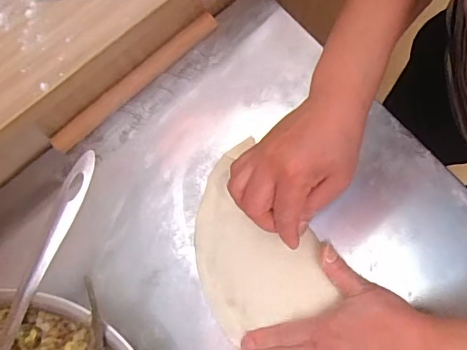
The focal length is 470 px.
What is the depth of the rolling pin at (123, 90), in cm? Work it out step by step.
Edge pixels: (55, 149), (213, 16)
True size ≈ 20.4 cm
Size in pixels = √((213 − 55)² + (149 − 16)²) = 207 px
Depth = focal length × true size ÷ size in pixels = 470 × 20.4 ÷ 207 = 46.3 cm
